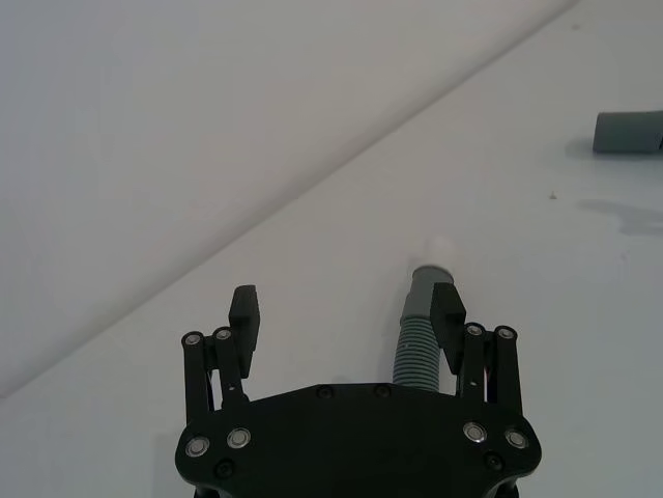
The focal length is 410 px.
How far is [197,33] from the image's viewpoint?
26.8 cm

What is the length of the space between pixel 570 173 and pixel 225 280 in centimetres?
27.7

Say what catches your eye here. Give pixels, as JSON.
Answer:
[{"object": "smooth cuff", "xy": [429, 292]}]

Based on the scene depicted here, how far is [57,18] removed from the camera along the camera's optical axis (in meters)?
0.226

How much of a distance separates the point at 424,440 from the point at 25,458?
261 mm

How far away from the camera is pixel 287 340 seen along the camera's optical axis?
10.30 inches

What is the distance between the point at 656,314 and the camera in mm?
214

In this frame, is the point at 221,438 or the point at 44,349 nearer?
the point at 221,438

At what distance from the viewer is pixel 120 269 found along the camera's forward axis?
0.327 metres

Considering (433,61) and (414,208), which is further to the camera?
(433,61)

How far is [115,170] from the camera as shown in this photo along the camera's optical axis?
0.294m

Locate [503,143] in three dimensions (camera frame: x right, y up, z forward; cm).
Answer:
(15.1, 9.3, 35.3)

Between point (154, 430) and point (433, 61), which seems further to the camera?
point (433, 61)

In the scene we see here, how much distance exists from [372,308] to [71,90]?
9.20 inches

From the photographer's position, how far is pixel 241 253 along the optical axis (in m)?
0.338

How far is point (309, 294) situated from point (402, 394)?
0.186 m

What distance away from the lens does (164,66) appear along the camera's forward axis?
0.268 meters

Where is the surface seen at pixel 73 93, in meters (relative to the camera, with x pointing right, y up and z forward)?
(-0.161, 0.098, 0.253)
